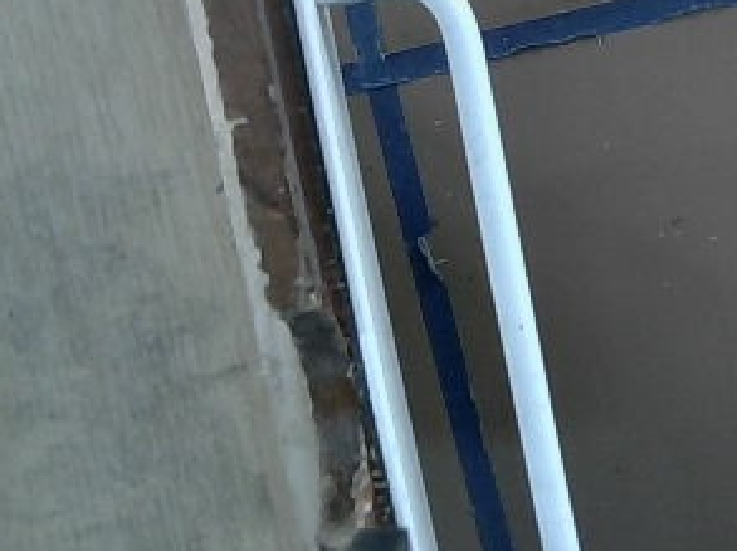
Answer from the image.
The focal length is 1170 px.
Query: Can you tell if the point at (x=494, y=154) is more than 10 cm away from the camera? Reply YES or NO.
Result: YES.
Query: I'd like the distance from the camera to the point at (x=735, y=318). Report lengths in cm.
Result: 35.2 cm.
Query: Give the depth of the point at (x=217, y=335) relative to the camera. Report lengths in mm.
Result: 272 mm.
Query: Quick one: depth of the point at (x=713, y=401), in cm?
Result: 35.9 cm.
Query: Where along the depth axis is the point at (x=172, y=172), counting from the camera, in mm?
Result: 267 mm.
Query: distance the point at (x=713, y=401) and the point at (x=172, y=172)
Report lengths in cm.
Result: 18.7 cm.
